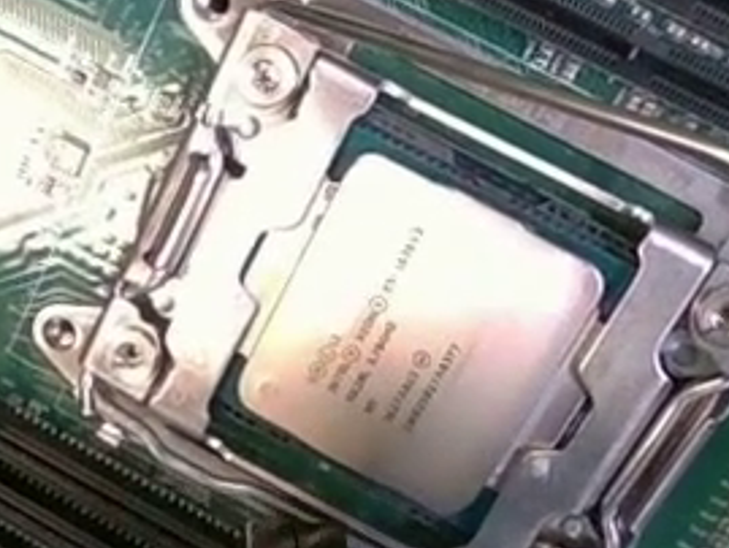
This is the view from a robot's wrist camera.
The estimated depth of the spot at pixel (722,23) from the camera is 0.145 metres.
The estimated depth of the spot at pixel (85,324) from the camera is 0.164 metres.
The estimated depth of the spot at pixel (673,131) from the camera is 0.148 metres.
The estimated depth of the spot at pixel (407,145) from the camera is 0.150 metres.
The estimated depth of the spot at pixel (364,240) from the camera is 0.150 metres.
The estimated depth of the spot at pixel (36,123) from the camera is 0.158 metres.
